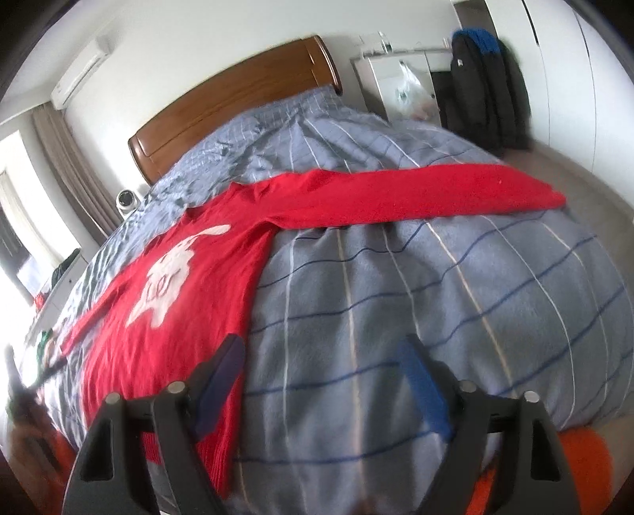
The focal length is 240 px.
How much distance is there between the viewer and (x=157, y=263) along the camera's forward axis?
363 mm

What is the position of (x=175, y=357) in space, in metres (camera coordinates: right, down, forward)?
(-0.133, 0.079, 0.187)

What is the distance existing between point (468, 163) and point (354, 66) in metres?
1.824

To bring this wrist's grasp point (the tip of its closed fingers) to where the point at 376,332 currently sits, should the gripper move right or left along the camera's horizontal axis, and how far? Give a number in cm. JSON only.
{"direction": "right", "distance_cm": 3.5}

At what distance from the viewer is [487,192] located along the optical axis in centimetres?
17.9

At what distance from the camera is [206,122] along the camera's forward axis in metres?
1.437

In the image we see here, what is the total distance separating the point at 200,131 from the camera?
1470 mm

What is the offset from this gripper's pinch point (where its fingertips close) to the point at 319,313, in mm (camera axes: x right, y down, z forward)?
(-2, -7, 45)

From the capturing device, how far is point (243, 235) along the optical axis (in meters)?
0.296

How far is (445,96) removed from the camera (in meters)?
1.162

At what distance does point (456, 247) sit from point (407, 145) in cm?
22.9

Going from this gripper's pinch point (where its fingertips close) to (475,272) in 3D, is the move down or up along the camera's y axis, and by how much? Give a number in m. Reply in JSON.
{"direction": "up", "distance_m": 0.036}

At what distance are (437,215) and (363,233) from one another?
7.0 cm

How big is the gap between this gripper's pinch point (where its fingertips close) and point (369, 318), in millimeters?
44

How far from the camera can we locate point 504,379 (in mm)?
91

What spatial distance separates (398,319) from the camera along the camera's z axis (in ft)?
0.510

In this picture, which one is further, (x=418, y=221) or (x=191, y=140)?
(x=191, y=140)

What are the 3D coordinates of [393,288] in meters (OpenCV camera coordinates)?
(0.053, 0.012, 0.172)

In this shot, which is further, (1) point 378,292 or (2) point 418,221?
(2) point 418,221

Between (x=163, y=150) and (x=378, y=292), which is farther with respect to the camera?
(x=163, y=150)

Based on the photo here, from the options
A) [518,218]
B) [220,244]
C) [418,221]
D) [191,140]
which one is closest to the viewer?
[518,218]

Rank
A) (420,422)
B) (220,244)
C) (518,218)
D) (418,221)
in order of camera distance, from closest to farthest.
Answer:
(420,422) → (518,218) → (418,221) → (220,244)

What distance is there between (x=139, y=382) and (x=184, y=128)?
1960 mm

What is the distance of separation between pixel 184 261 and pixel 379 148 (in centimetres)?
35.1

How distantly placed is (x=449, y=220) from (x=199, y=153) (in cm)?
153.9

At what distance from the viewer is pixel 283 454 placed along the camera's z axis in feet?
0.394

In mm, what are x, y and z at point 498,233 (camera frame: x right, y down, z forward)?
(135, -30, 148)
